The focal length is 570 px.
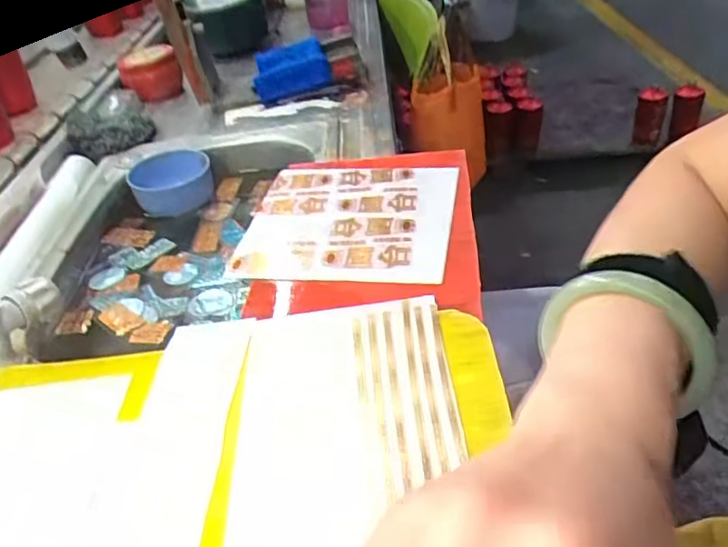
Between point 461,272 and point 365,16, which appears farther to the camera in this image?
point 365,16

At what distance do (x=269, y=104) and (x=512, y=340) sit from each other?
2.116 ft

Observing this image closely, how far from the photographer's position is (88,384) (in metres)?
0.468

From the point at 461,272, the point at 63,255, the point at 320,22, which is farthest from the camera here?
the point at 320,22

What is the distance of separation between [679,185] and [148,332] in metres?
0.505

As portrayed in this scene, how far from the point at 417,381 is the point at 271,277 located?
196mm

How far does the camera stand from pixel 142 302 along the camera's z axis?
0.637 metres

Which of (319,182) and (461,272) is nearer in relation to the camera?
(461,272)

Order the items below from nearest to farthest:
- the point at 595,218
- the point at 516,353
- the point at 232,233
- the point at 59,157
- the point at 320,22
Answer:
the point at 232,233 → the point at 59,157 → the point at 516,353 → the point at 320,22 → the point at 595,218

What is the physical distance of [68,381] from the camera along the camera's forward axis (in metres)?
0.472

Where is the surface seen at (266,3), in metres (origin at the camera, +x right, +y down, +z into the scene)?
(-0.198, -0.549, 1.158)

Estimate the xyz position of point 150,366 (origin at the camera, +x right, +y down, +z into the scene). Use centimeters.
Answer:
(-17.8, 7.8, 47.5)

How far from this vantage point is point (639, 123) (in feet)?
7.201

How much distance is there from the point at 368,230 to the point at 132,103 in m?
0.600

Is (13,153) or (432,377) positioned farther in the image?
(13,153)

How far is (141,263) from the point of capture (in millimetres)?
695

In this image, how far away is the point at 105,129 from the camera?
2.781ft

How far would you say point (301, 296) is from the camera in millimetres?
532

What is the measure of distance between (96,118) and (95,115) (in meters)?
0.011

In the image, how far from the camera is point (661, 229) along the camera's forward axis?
0.313 meters

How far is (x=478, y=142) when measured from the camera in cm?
122.0

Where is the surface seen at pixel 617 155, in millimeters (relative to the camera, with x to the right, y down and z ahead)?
(1017, -471, 2285)

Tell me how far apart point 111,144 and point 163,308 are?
350 mm
